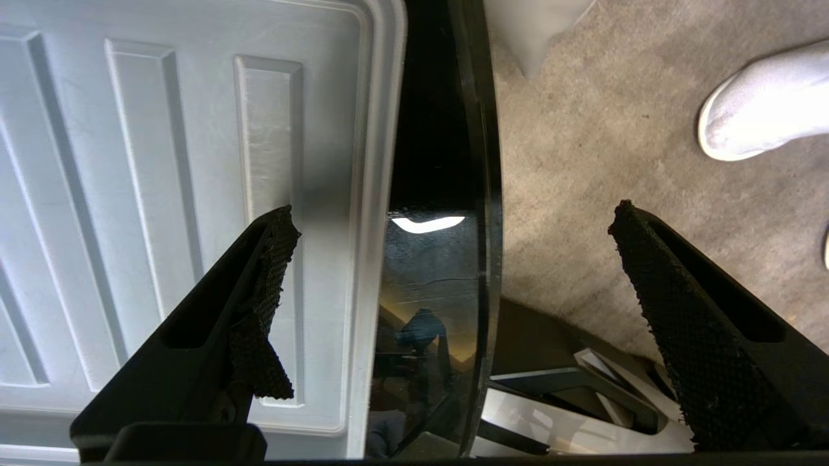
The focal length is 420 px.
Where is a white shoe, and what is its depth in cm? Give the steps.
Pixel: (764, 110)
Opposite edges: (754, 61), (780, 146)
Size in pixels = sqrt((780 - 754)^2 + (146 - 61)^2) = 89 px
Real size: about 10.9 cm
Distance = focal length * real size / size in pixels = 420 * 10.9 / 89 = 51.4 cm
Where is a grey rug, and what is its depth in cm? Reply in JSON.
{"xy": [582, 161], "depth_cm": 55.2}
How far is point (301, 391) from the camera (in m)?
0.159
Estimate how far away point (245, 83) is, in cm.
10.9
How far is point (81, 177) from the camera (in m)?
0.118
